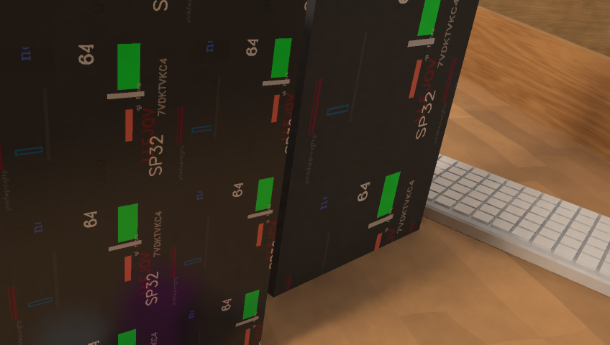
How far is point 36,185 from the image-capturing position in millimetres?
240

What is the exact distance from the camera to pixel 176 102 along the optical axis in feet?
0.86

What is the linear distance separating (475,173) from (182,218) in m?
0.42

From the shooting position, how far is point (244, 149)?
0.969 feet

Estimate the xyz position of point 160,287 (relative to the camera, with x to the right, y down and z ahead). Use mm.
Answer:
(-74, 59, 303)

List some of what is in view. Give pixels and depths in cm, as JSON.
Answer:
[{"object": "keyboard", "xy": [522, 223], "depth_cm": 55.0}]

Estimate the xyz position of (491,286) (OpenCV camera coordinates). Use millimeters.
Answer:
(151, 92, 481)

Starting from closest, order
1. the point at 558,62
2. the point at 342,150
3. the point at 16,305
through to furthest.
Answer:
the point at 16,305 < the point at 342,150 < the point at 558,62

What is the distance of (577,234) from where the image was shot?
0.55 meters

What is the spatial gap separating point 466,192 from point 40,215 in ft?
1.44

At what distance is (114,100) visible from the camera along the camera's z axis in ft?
0.80

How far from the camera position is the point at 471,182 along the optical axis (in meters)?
0.61

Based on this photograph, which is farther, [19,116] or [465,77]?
[465,77]

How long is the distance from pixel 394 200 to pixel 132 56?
0.30 metres

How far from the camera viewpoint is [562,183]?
27.07 inches

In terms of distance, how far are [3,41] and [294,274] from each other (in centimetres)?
27.4

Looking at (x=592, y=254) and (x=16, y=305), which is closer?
(x=16, y=305)

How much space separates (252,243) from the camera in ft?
1.08
